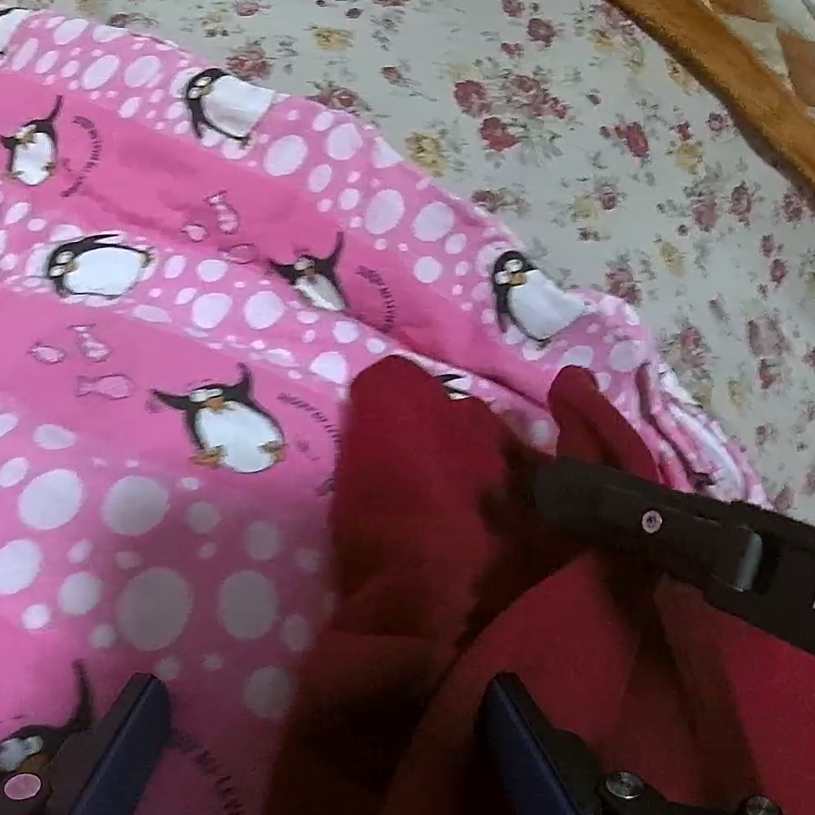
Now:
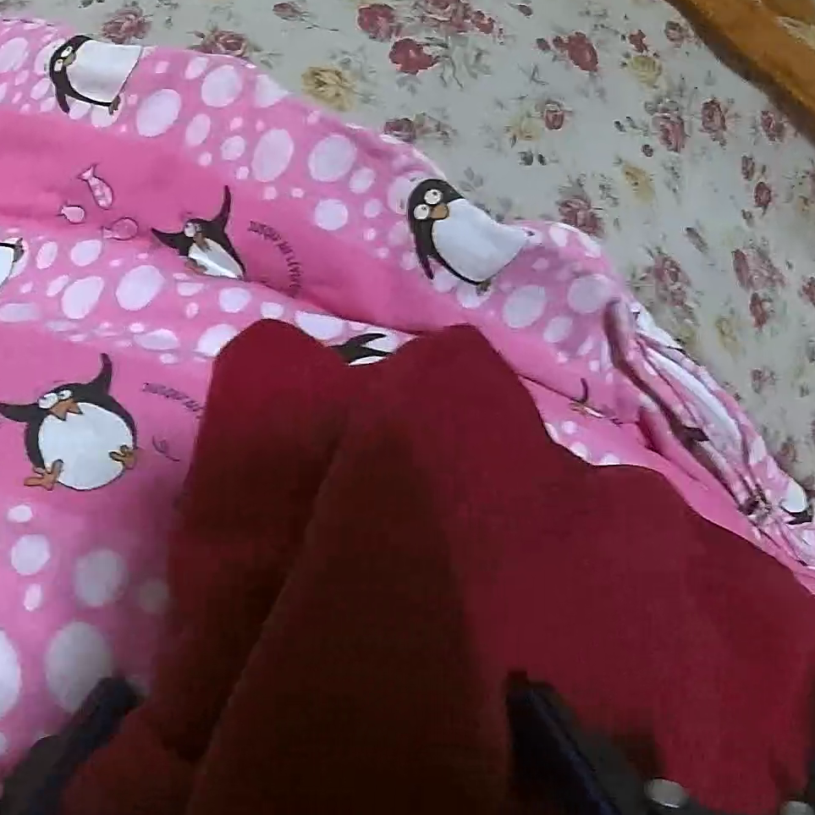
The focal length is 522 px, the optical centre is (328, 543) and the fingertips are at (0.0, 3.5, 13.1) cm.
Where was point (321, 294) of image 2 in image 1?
[410, 335]
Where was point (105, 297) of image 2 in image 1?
[233, 313]
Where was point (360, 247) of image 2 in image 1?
[448, 299]
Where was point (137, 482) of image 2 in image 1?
[286, 472]
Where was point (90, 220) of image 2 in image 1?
[211, 241]
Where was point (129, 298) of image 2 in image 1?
[254, 317]
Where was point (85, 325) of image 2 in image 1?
[214, 335]
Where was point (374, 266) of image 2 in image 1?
[458, 316]
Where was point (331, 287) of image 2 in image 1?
[420, 330]
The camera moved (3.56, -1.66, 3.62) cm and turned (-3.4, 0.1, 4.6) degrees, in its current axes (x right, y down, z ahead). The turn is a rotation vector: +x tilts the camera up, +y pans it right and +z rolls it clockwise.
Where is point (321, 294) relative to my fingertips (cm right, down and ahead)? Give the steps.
In image 1: (410, 335)
Lens distortion: too large to triangulate
Depth ≈ 20.7 cm
Right of the camera ≈ -0.3 cm
Down from the camera ≈ -10.7 cm
From the fingertips = (right, down, depth) − fingertips = (-0.3, -10.7, 20.7) − (0.0, 3.5, 13.1) = (-0.3, -14.2, 7.6) cm
Between the fingers? no
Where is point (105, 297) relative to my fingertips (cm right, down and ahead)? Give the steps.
In image 1: (233, 313)
Lens distortion: too large to triangulate
Depth ≈ 17.8 cm
Right of the camera ≈ -8.9 cm
Down from the camera ≈ -9.8 cm
From the fingertips = (right, down, depth) − fingertips = (-8.9, -9.8, 17.8) − (0.0, 3.5, 13.1) = (-8.9, -13.3, 4.7) cm
Between the fingers? no
